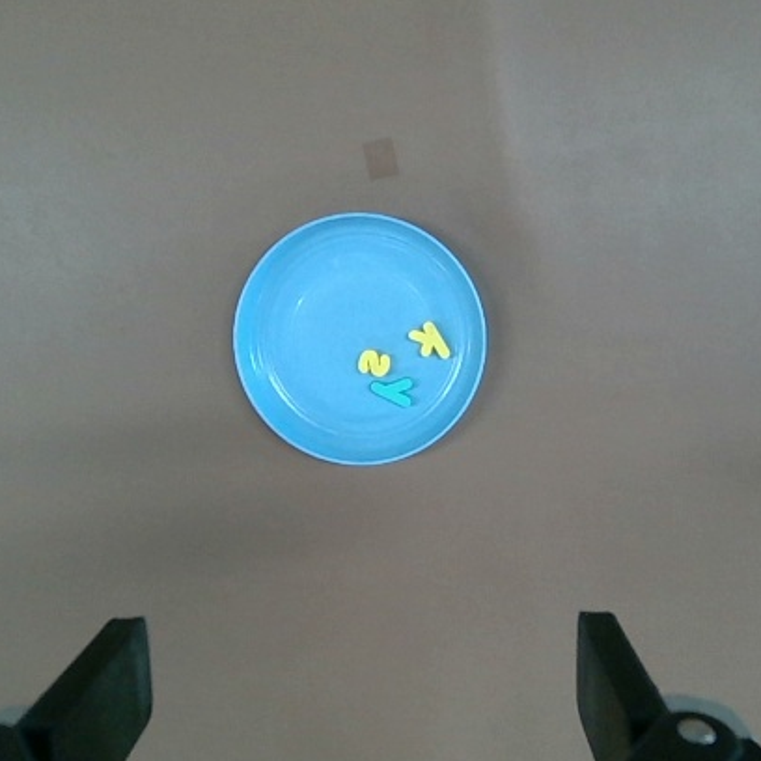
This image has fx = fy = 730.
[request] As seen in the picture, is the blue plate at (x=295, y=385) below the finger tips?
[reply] No.
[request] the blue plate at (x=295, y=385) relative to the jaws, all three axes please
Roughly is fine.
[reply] 8 cm left, 0 cm up, 42 cm forward.
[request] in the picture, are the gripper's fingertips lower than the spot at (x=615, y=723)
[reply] No.
